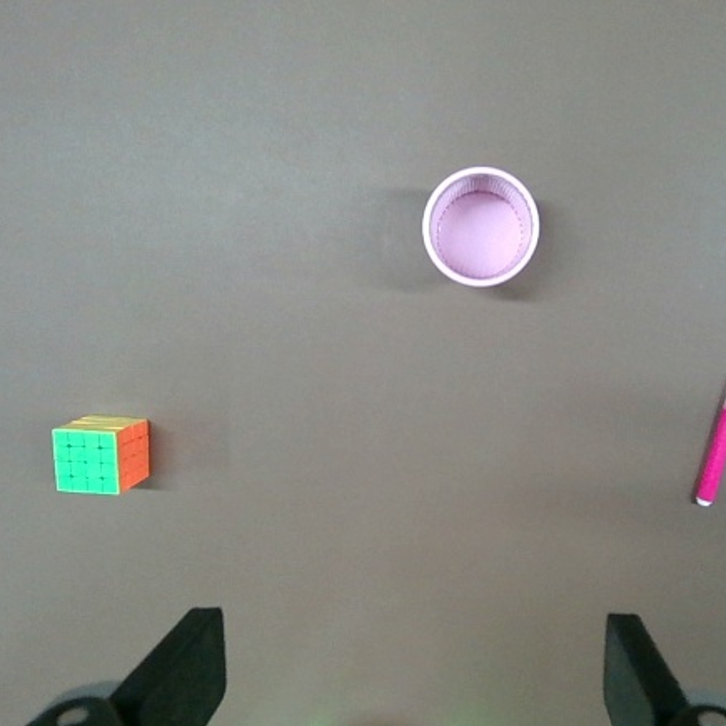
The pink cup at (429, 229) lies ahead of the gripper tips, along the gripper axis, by 356 millimetres.
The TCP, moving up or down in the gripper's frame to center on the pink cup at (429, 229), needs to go 171 millimetres up.
